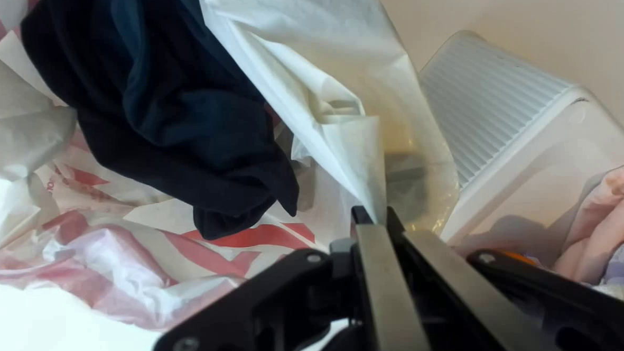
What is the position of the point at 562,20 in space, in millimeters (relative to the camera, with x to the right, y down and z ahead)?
(259, -161, 407)

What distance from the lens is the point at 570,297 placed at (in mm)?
92

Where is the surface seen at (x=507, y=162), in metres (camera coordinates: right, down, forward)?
(0.142, -0.009, 0.285)

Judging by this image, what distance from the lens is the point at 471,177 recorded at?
296 mm

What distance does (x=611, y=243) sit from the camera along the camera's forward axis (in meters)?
0.304

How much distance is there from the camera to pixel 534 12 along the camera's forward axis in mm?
397

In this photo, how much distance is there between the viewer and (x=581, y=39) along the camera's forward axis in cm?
42.1

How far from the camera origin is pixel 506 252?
0.341 metres

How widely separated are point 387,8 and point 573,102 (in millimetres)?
180

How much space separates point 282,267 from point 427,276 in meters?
0.040

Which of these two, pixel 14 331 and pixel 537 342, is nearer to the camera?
pixel 537 342

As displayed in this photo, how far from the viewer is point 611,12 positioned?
1.362 feet

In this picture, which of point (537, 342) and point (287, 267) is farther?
point (287, 267)

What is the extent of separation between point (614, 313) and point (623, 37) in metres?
0.475

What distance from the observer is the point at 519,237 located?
13.57 inches

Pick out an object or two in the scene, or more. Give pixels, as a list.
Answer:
- bag [303, 55]
- dark navy cloth [176, 107]

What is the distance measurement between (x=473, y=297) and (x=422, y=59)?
13.73 inches

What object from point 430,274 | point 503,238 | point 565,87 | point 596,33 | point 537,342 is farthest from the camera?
point 596,33
